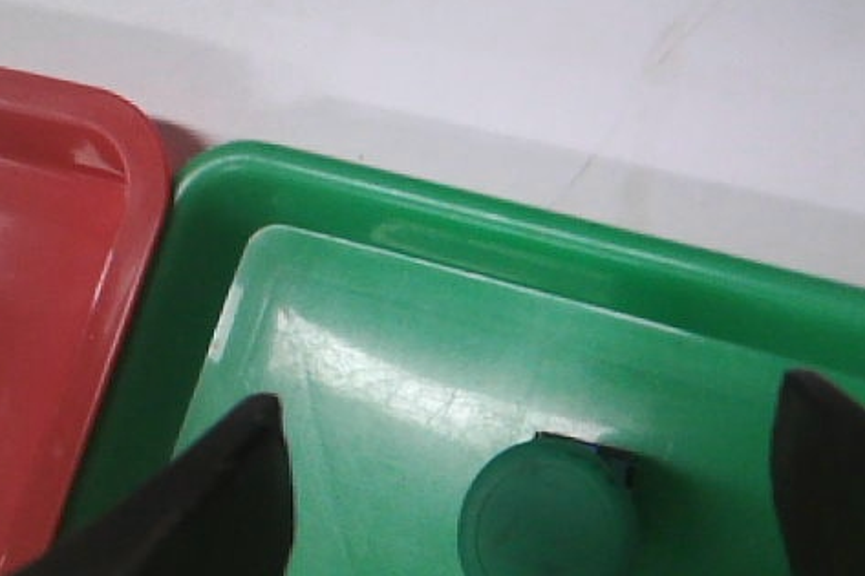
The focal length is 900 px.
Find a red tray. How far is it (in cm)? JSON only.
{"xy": [53, 163], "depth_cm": 30.5}
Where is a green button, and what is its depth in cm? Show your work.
Pixel: (549, 514)
Endpoints: (459, 534), (637, 534)
Size in the image = 637 - 459 = 178 px
Actual size ≈ 3.7 cm
Distance = focal length × actual size / size in the image = 900 × 3.7 / 178 = 18.7 cm
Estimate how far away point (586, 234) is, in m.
0.25
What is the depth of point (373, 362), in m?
0.28
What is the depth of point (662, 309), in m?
0.26
